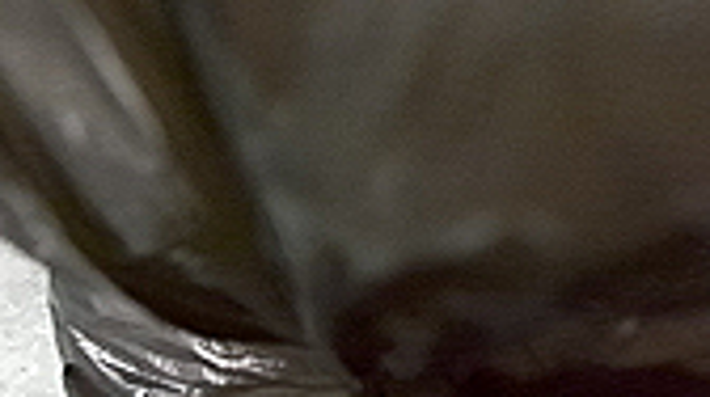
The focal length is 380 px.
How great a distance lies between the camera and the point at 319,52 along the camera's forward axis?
0.106 m

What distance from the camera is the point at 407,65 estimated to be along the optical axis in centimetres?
10.4

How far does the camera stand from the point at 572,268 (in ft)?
0.356

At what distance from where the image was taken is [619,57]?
0.320 feet

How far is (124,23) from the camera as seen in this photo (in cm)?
10.8

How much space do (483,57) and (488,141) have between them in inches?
0.88

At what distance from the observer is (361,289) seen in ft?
0.398

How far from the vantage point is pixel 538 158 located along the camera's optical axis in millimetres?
104

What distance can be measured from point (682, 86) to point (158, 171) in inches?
5.60

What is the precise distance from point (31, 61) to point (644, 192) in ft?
0.553

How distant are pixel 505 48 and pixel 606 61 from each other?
2.5cm

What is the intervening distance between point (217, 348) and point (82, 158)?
6.8 cm

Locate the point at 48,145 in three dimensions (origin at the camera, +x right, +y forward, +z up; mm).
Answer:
(-84, 105, 15)

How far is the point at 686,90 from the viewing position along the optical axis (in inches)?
3.86

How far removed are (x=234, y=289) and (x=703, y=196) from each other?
0.139m

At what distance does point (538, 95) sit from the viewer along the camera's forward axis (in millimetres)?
102

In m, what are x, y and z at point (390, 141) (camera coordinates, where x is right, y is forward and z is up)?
(0.010, 0.109, 0.016)

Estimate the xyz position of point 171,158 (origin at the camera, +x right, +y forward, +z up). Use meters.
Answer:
(-0.054, 0.113, 0.012)
